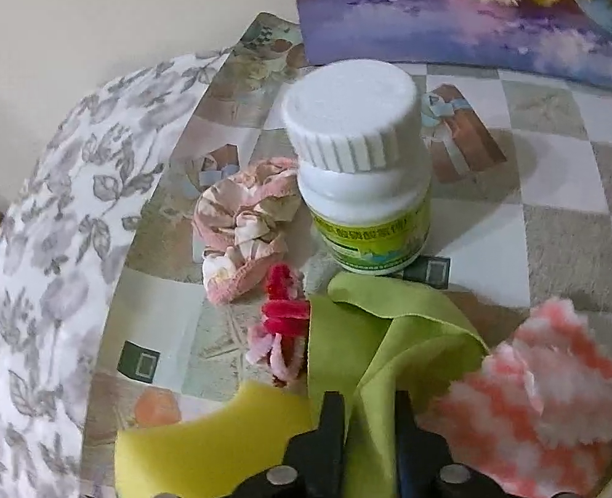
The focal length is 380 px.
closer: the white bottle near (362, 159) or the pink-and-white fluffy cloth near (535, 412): the pink-and-white fluffy cloth
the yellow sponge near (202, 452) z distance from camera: 10.3 cm
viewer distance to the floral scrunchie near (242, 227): 20.6 cm
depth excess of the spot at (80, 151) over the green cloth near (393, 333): 22.5 cm
